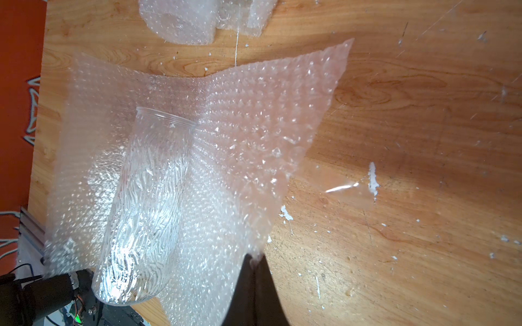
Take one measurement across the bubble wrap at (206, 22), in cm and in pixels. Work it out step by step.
Actual size: about 14.0 cm
Opposite edges: (145, 22), (266, 22)
Size in the image = 266 - 145 = 121 px
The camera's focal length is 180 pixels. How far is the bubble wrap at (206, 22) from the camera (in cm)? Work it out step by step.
Distance from the camera = focal length * actual size / size in the image = 180 * 14.0 / 121 = 20.8 cm
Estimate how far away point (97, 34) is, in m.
0.353
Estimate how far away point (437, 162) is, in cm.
15.1
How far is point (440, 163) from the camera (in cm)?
15.0
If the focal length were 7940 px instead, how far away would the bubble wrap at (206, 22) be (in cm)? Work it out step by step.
Distance from the camera = focal length * actual size / size in the image = 7940 * 14.0 / 121 = 918.7 cm
